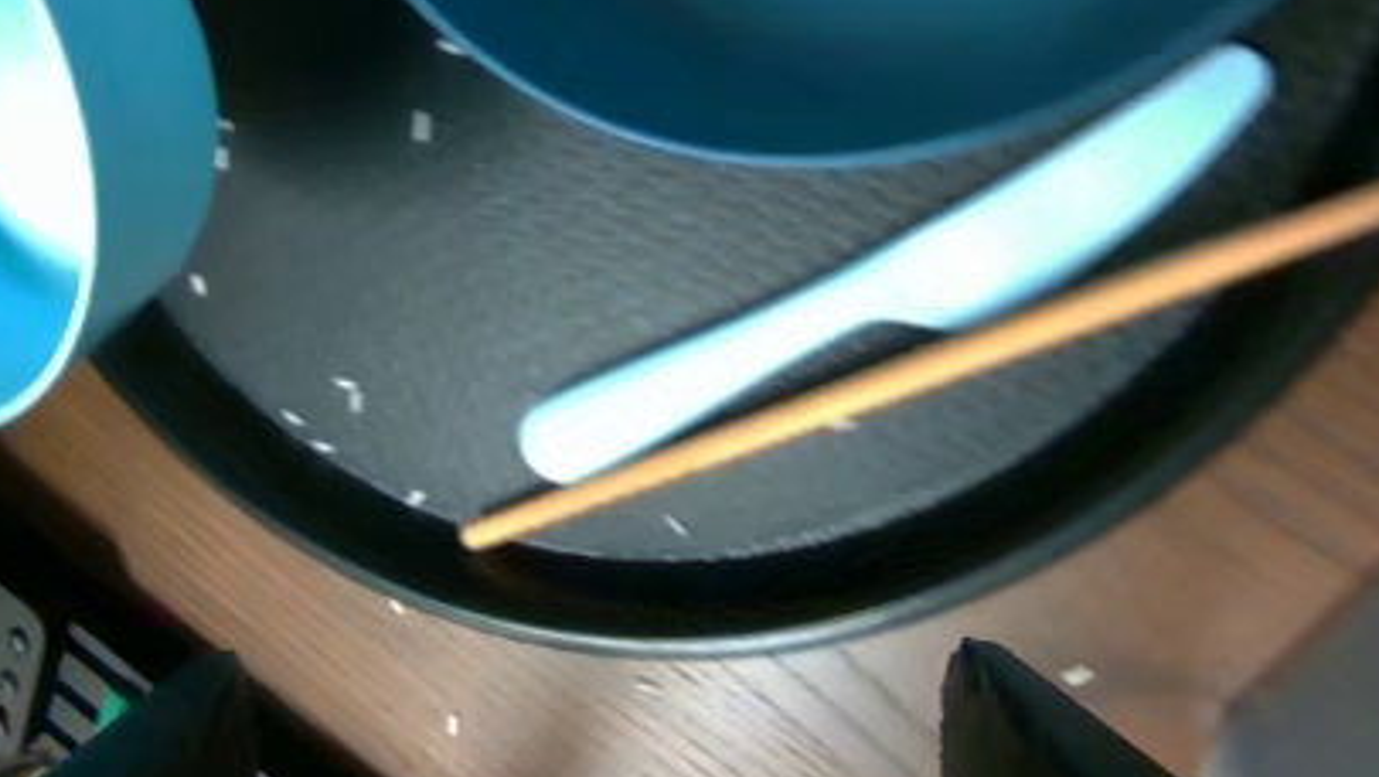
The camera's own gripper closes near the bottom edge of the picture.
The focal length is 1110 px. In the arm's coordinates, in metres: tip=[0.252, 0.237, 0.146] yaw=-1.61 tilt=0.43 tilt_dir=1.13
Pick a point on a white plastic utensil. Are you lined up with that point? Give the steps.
White plastic utensil: at (893, 287)
Going straight down, the gripper lands at: (892, 333)
Offset right in the picture: about 0.000 m
Offset up in the picture: about 0.010 m
Picture right, in the arm's axes = (cos(yaw), sin(yaw)) = (cos(-1.61), sin(-1.61)) = (-0.039, -0.999)
Picture up, in the arm's axes = (-sin(yaw), cos(yaw)) = (0.999, -0.039)
Move = offset right * picture right + offset up * picture up = 0.000 * (-0.039, -0.999) + 0.010 * (0.999, -0.039) = (0.010, 0.000) m
New position = tip + move = (0.252, 0.237) + (0.010, 0.000) = (0.262, 0.237) m
Distance to move = sqrt(0.010^2 + 0.000^2) = 0.010 m
Lined up (within 0.02 m)? 0.010 < 0.02, so yes
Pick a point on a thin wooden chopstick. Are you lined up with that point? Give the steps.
Thin wooden chopstick: at (1064, 311)
Going straight down, the gripper lands at: (892, 333)
Offset right in the picture: about 0.033 m
Offset up in the picture: about 0.010 m
Picture right, in the arm's axes = (cos(yaw), sin(yaw)) = (cos(-1.61), sin(-1.61)) = (-0.039, -0.999)
Picture up, in the arm's axes = (-sin(yaw), cos(yaw)) = (0.999, -0.039)
Move = offset right * picture right + offset up * picture up = 0.033 * (-0.039, -0.999) + 0.010 * (0.999, -0.039) = (0.009, -0.033) m
New position = tip + move = (0.252, 0.237) + (0.009, -0.033) = (0.261, 0.204) m
Distance to move = sqrt(0.009^2 + (-0.033)^2) = 0.034 m
Lined up (within 0.02 m)? 0.034 >= 0.02, so no
